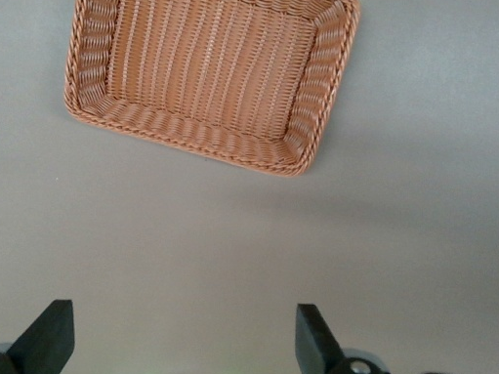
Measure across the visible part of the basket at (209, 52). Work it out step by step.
True span ≈ 34.3 cm
Opposite edges: (75, 14), (336, 87)
Span in the image = √((336 − 75)² + (87 − 14)²) = 271 px
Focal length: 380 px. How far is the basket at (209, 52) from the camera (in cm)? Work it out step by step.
Depth = focal length × true span / span in the image = 380 × 34.3 / 271 = 48.1 cm
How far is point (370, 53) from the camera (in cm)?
52.8
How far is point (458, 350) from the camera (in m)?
0.645
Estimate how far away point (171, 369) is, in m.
0.684
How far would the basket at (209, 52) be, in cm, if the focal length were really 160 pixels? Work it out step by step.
Depth = focal length × true span / span in the image = 160 × 34.3 / 271 = 20.3 cm
